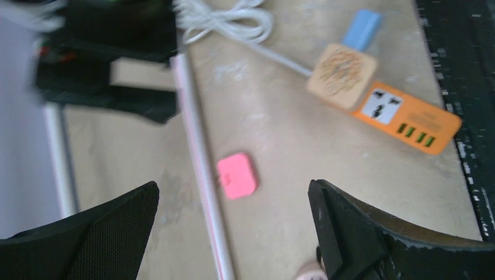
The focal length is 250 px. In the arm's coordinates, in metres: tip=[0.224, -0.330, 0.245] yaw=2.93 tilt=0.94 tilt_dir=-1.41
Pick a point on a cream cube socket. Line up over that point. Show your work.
Cream cube socket: pixel (341, 79)
Going straight down, the gripper lands at: (315, 161)
Gap right in the picture ≈ 0.043 m
Gap up in the picture ≈ 0.090 m
Picture right, in the arm's axes = (cos(yaw), sin(yaw)) = (cos(2.93), sin(2.93)) = (-0.978, 0.210)
Picture up, in the arm's axes = (-sin(yaw), cos(yaw)) = (-0.210, -0.978)
Move = gap right · picture right + gap up · picture up = 0.043 · (-0.978, 0.210) + 0.090 · (-0.210, -0.978) = (-0.061, -0.079) m
New position = tip + move = (0.224, -0.330) + (-0.061, -0.079) = (0.163, -0.409) m
Length of the move = √((-0.061)² + (-0.079)²) = 0.100 m
Already lined up (within 0.02 m)? 0.100 ≥ 0.02, so no
